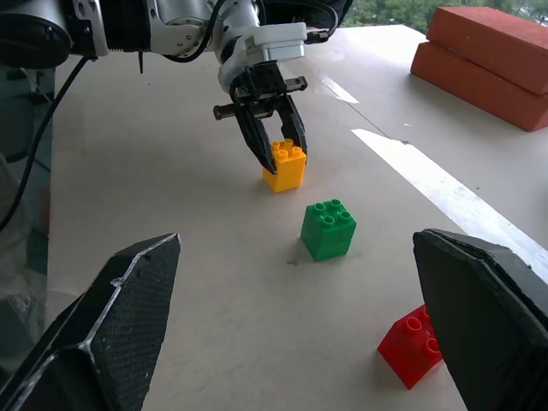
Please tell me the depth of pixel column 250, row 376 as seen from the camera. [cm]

20.3 cm.

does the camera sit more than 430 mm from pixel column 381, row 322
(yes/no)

No.

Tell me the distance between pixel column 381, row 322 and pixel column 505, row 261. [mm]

182 mm.

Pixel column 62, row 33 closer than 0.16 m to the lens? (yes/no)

No.

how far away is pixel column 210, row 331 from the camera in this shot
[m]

0.224 m.

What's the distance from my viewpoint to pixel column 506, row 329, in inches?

2.4 in.

